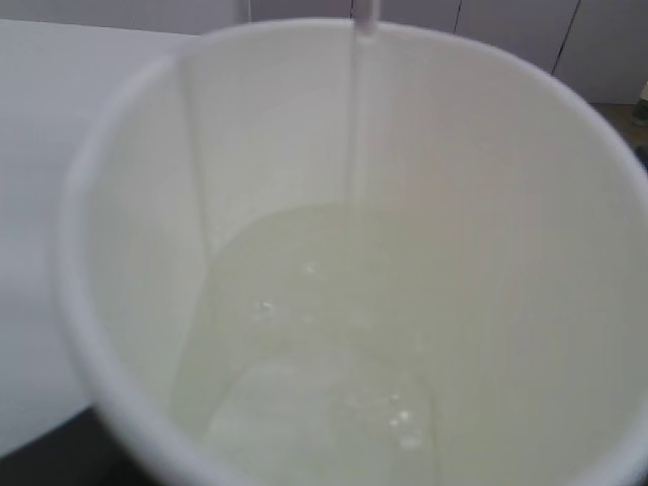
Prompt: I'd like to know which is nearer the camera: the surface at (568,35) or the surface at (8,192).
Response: The surface at (8,192)

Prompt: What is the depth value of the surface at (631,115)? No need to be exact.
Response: 1814 millimetres

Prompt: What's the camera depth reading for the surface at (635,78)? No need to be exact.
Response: 1728 millimetres

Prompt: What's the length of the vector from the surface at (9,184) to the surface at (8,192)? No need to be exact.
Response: 8 millimetres

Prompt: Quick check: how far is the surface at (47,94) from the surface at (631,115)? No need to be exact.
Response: 1966 millimetres

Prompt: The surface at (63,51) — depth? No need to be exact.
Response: 449 millimetres

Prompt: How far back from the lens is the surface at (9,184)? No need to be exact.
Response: 304 millimetres

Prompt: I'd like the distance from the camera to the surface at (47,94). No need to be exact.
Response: 390 millimetres

